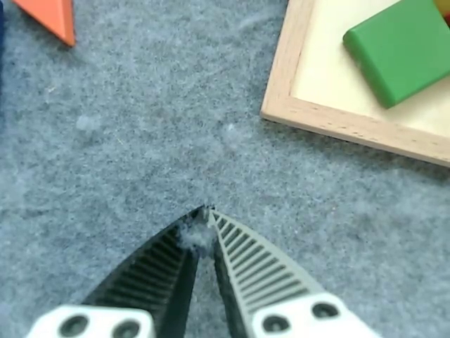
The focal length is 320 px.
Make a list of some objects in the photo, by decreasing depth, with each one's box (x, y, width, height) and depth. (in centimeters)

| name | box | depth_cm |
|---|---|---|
| wooden tray | [262, 0, 188, 167] | 13.2 |
| orange wooden block | [13, 0, 62, 46] | 13.1 |
| green wooden block | [343, 0, 107, 108] | 12.3 |

